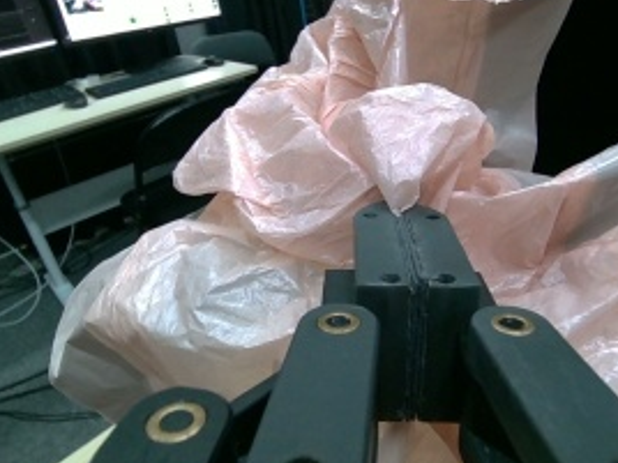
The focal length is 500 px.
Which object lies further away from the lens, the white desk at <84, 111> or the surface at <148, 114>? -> The surface at <148, 114> is the farther one.
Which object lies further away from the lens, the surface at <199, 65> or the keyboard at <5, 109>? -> The surface at <199, 65> is the farther one.
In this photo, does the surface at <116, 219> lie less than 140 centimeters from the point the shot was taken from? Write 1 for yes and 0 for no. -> 0
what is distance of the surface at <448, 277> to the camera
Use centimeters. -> That's 8.3 centimeters.
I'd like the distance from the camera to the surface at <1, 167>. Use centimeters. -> Close to 183.6 centimeters.
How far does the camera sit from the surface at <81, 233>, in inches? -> Looks like 96.4 inches.
